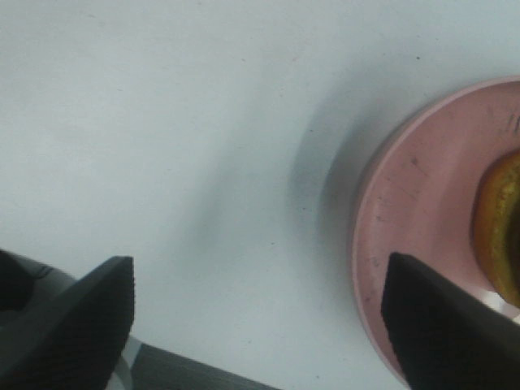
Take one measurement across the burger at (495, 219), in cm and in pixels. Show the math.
Physical size: about 8.1 cm
Edges: (495, 162), (495, 291)
Apparent size = 291 - 162 = 129 px
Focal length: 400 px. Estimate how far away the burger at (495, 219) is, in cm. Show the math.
Distance = focal length * physical size / apparent size = 400 * 8.1 / 129 = 25.1 cm
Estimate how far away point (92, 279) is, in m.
0.098
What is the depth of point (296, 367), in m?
0.262
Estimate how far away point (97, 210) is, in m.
0.232
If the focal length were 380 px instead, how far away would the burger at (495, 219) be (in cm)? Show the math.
Distance = focal length * physical size / apparent size = 380 * 8.1 / 129 = 23.9 cm
